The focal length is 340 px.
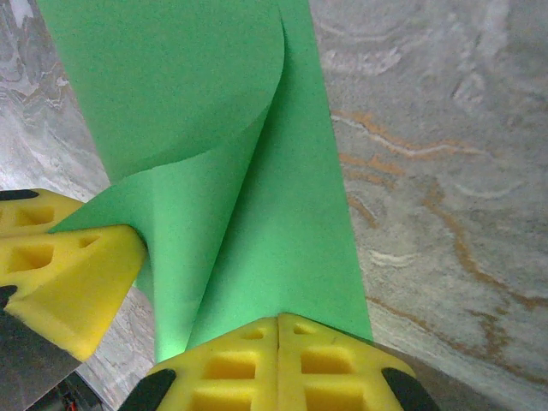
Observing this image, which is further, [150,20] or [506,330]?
[150,20]

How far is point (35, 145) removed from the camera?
0.18 metres

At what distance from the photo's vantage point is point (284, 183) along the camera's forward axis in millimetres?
74

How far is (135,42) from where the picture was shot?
93 mm

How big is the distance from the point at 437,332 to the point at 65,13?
14.5cm

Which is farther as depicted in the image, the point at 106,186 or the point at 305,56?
the point at 106,186

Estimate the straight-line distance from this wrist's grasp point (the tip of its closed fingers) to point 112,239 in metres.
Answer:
0.06

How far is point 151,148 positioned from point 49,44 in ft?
0.23

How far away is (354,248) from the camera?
0.227ft

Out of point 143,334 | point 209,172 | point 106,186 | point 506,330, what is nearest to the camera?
point 506,330

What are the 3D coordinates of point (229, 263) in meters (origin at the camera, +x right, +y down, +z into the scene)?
(-0.013, 0.017, 0.096)

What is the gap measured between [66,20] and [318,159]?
0.356 ft

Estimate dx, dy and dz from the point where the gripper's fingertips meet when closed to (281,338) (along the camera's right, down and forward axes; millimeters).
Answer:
(0, -5, -17)

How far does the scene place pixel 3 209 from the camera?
0.10 m

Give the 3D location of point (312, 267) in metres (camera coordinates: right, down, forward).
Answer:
(0.009, 0.014, 0.078)

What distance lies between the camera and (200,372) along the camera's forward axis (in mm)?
65

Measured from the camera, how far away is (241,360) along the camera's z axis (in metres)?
0.07

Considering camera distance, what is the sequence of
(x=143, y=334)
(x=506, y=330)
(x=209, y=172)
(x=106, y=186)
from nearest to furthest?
1. (x=506, y=330)
2. (x=209, y=172)
3. (x=106, y=186)
4. (x=143, y=334)

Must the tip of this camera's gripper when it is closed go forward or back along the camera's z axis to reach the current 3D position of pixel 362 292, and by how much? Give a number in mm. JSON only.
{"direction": "back", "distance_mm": 22}

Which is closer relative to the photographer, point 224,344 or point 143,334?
point 224,344

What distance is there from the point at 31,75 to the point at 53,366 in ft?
0.42

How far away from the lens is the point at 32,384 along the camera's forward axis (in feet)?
0.32

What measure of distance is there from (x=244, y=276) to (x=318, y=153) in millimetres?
44

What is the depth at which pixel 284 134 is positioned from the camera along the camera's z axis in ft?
0.23

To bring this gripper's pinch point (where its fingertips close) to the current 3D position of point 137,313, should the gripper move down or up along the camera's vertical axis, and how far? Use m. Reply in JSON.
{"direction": "down", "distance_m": 0.020}

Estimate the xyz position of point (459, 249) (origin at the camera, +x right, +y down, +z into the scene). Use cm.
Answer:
(3.1, 0.7, 5.6)
